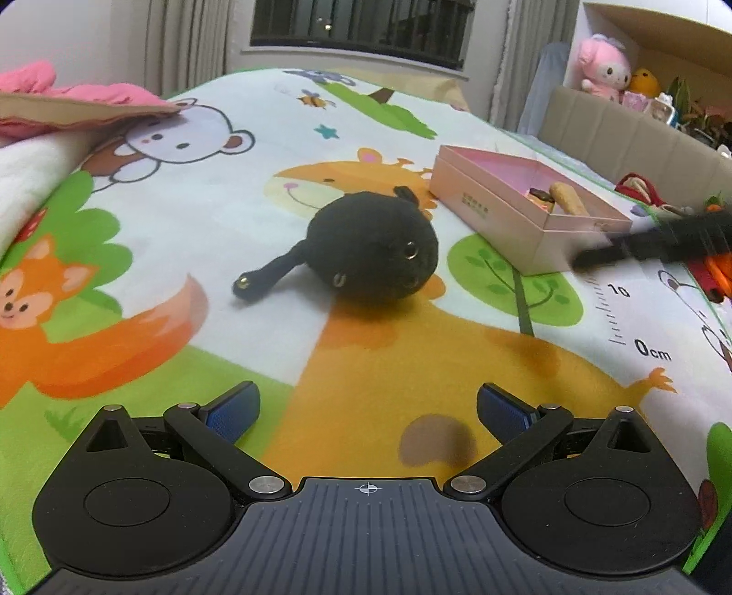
distance from camera to pixel x=306, y=14 (inches) ... 60.0
distance from camera to the pink open box (inches) ... 11.3
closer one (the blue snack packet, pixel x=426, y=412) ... No blue snack packet visible.
pixel x=507, y=354 depth value (inches) ... 8.2
black round plush toy visible ... YES.
